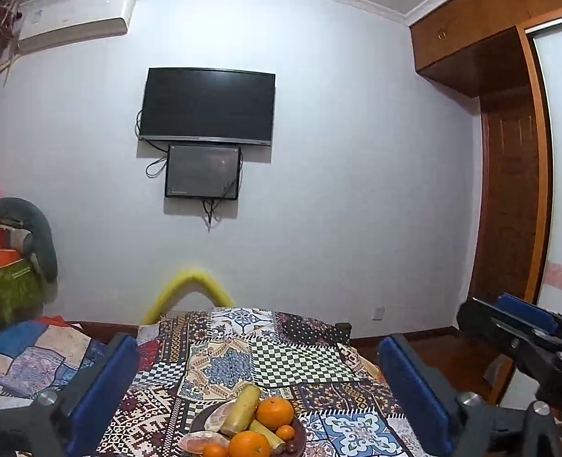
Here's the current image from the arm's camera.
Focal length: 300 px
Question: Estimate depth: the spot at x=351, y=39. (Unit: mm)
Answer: Its depth is about 1692 millimetres.

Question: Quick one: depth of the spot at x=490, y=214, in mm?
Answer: I'd say 1865 millimetres.

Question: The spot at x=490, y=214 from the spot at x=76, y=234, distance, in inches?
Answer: I get 113 inches.

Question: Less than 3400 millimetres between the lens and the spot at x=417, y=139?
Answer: yes

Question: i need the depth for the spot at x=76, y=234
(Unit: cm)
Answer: Approximately 142 centimetres.

